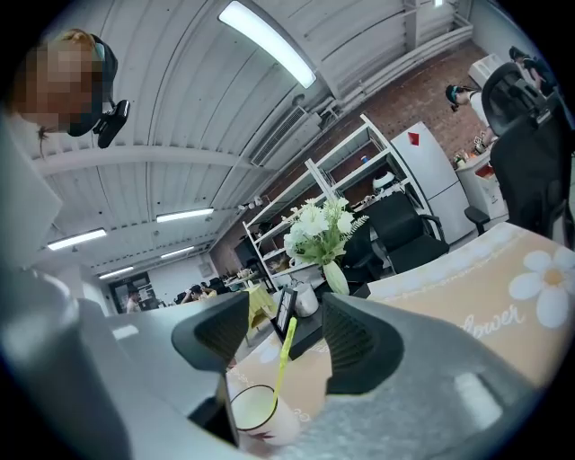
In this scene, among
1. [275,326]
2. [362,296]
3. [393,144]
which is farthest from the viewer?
[393,144]

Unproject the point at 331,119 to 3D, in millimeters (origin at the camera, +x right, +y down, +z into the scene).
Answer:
(833, -1867, 1942)

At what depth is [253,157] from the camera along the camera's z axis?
249.5 centimetres

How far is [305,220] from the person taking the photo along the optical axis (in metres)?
0.41

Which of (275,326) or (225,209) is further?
(225,209)

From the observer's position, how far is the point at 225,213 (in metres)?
4.18

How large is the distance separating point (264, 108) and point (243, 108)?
12.66 inches

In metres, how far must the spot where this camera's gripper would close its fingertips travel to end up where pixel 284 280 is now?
3.49

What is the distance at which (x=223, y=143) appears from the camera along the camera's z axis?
1.85 m

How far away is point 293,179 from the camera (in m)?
2.81

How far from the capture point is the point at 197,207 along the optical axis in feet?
9.95

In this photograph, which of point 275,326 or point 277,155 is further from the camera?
point 277,155

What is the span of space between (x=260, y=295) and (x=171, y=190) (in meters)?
2.43

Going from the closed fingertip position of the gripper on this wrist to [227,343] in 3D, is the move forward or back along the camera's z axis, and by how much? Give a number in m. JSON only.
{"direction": "back", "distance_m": 0.042}

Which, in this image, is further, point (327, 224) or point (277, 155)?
point (277, 155)

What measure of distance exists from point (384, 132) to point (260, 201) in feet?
8.42

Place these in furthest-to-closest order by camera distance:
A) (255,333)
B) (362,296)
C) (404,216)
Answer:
(255,333) > (404,216) > (362,296)

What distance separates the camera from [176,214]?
2191 millimetres

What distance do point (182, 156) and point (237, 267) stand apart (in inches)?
165.89

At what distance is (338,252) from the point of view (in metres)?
0.39

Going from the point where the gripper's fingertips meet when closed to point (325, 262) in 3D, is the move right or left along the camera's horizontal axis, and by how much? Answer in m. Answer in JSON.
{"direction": "right", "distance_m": 0.134}

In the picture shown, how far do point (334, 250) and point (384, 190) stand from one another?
1556 mm

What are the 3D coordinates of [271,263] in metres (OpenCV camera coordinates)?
(-0.267, 0.788, 2.812)

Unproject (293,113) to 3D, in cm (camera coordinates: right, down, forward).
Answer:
(13.4, -167.6, 166.8)

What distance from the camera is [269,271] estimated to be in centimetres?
291.5

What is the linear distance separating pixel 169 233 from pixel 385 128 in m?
5.51

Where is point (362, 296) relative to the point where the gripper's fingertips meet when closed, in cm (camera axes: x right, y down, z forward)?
(24.3, 15.7, 24.5)
